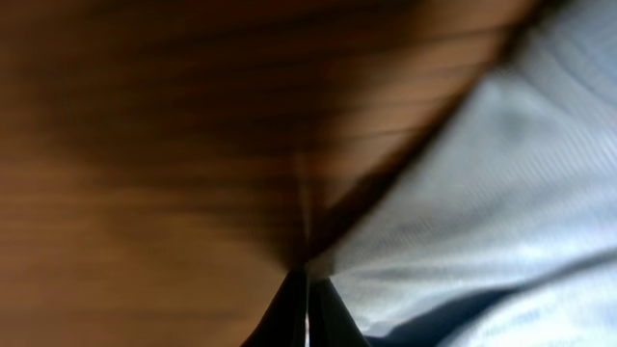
Guess how far pixel 347,290 is from the lens.
104 mm
Guess how far pixel 409,107 is from the lens.
63 mm
Guess how far pixel 400,253 is from the lens.
90 mm
Guess how far pixel 505,310 is from the lens.
106 mm
Guess how far pixel 465,164 is from the lens.
71 mm
